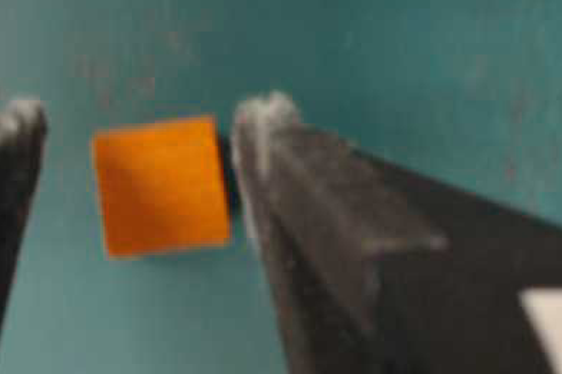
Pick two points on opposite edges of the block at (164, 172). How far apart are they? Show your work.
True size ≈ 2.6 cm
Edges: (157, 122), (175, 251)
Size in pixels = √((175 − 157)² + (251 − 122)²) = 130 px
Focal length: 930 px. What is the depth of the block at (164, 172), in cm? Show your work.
Distance = focal length × true size ÷ size in pixels = 930 × 2.6 ÷ 130 = 18.6 cm
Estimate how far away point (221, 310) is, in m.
0.196
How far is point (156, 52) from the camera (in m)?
0.206
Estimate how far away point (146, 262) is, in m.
0.197
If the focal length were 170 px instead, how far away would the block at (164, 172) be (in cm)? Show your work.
Distance = focal length × true size ÷ size in pixels = 170 × 2.6 ÷ 130 = 3.4 cm
